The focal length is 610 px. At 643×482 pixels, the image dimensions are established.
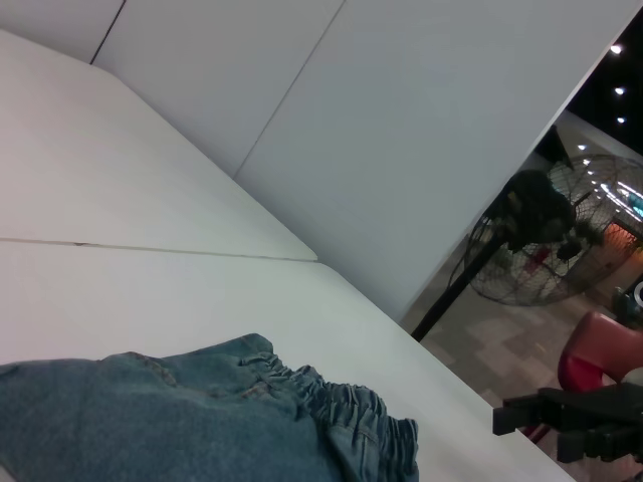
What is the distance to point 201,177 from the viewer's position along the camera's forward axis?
0.933 m

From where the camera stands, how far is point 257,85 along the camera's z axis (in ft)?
3.461

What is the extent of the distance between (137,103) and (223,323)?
26.28 inches

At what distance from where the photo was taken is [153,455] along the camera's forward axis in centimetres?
33.5

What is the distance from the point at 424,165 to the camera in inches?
36.62

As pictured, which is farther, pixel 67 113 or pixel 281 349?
pixel 67 113

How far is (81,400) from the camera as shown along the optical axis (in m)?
0.336

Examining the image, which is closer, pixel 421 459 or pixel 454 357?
pixel 421 459

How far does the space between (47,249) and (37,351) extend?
0.437ft

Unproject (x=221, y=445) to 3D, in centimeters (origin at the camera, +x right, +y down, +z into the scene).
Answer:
(-5.6, 12.2, 37.3)

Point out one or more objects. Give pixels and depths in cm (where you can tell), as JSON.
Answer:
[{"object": "shorts", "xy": [180, 416], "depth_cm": 37.3}, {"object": "standing fan", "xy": [543, 240]}, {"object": "waist", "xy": [348, 416]}, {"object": "red chair", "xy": [597, 347]}]

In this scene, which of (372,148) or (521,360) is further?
(521,360)

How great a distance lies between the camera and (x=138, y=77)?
1.162m

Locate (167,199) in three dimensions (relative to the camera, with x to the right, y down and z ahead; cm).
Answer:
(-18.2, -5.5, 75.6)

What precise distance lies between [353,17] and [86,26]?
49.3 cm

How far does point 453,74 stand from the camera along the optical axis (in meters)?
0.914

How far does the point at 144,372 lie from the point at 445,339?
2644 millimetres

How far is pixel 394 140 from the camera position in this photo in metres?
0.949
